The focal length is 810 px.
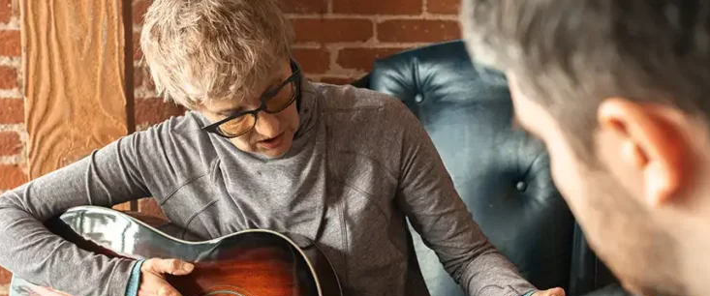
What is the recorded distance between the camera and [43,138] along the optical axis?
169cm

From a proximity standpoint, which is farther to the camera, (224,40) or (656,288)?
(224,40)

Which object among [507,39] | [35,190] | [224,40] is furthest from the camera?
[35,190]

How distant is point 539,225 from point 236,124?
0.82 m

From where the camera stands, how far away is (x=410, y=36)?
2106 millimetres

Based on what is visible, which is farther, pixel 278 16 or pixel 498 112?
pixel 498 112

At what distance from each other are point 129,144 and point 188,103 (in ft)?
0.80

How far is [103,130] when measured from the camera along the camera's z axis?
1.68 metres

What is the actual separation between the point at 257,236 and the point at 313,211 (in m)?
0.11

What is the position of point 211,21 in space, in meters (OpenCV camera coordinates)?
(-0.23, -0.20, 1.31)

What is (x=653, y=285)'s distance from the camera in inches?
22.6

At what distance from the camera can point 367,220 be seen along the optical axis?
1485mm

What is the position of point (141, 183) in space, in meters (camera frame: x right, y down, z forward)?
(-0.40, 0.07, 1.55)

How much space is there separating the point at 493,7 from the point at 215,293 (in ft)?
3.35

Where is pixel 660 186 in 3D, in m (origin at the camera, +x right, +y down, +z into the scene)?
(0.19, 0.02, 0.51)

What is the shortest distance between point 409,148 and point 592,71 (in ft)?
3.27

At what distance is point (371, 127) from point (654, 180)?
1.01 m

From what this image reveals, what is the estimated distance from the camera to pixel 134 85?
1897mm

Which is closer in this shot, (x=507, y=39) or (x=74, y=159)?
(x=507, y=39)

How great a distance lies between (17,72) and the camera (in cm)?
199

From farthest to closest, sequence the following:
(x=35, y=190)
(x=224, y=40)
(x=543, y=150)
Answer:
(x=543, y=150)
(x=35, y=190)
(x=224, y=40)

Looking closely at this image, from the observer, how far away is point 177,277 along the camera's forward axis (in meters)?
1.45

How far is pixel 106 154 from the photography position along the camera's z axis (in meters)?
1.54
